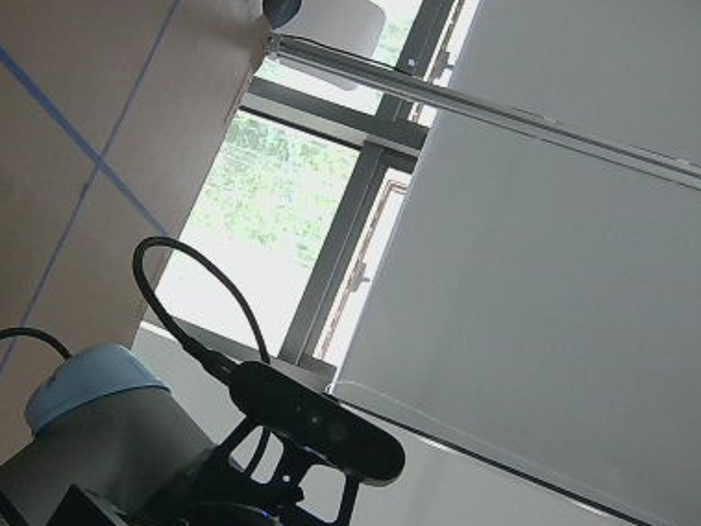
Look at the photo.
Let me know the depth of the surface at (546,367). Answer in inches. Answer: Estimated at 98.9 inches.
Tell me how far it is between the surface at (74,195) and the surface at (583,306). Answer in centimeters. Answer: Roughly 186.6 centimeters in a straight line.
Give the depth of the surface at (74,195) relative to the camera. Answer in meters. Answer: The depth is 0.969 meters.
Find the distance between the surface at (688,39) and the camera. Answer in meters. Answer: About 2.835 meters.
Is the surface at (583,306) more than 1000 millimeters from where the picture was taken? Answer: Yep
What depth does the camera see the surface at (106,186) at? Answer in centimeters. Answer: Roughly 104.3 centimeters.
